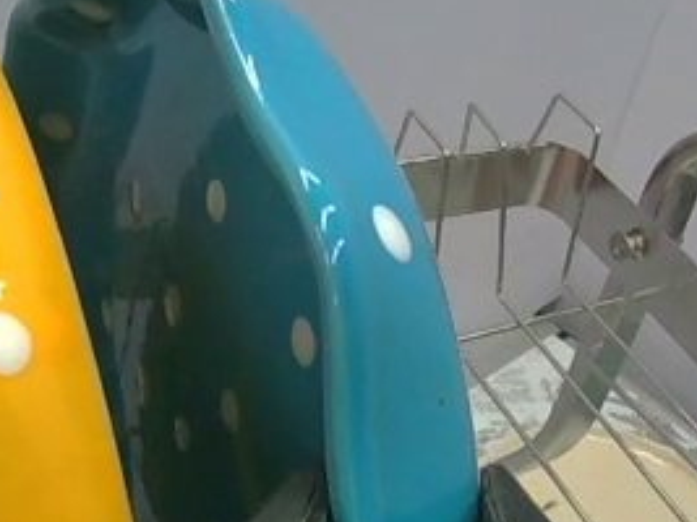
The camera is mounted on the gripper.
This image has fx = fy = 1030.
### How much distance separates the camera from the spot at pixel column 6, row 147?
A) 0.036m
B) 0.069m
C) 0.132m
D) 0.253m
C

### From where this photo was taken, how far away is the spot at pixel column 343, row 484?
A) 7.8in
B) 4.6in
B

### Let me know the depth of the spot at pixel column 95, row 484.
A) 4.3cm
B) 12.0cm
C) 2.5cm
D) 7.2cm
B

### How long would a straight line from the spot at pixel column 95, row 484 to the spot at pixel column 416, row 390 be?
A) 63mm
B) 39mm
B

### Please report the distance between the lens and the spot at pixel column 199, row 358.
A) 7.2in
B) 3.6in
A

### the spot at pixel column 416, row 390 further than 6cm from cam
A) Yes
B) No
A

